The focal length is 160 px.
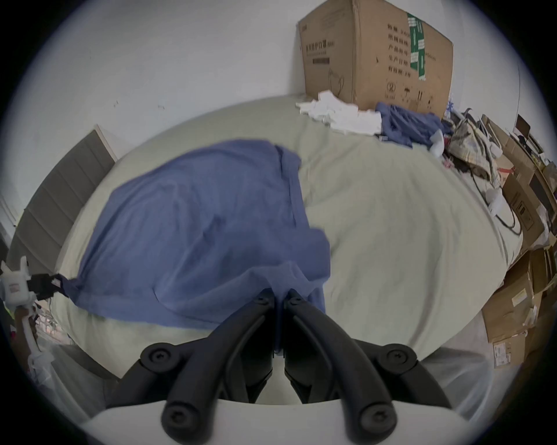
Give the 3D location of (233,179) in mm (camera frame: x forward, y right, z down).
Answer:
(295, -85, -81)

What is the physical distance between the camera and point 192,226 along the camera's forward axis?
0.816 feet

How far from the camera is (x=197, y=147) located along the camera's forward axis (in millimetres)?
454

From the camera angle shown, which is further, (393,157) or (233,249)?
(393,157)

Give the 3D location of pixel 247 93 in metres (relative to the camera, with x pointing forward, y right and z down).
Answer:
(0.795, -0.187, -0.796)

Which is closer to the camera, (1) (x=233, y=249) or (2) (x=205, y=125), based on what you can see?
(1) (x=233, y=249)

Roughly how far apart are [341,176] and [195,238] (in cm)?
26.6

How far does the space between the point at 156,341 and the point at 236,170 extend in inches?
12.72

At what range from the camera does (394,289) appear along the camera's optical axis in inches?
6.04

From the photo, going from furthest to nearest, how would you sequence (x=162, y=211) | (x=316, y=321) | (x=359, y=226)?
(x=162, y=211)
(x=359, y=226)
(x=316, y=321)

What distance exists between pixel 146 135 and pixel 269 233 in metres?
1.28

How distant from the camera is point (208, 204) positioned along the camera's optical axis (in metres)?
0.27

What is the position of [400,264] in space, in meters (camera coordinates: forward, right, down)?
(0.169, 0.157, 0.053)

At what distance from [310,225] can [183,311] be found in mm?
207

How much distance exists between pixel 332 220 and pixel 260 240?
0.344 ft

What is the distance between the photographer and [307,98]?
715 millimetres

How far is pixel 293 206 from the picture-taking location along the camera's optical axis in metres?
0.24

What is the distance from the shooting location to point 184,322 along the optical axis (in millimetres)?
163

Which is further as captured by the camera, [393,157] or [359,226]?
[393,157]

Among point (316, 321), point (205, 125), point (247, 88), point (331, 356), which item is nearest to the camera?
point (331, 356)

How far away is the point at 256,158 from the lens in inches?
12.44

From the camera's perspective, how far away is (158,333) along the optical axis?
0.504 feet

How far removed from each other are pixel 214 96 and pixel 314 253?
108.9 centimetres
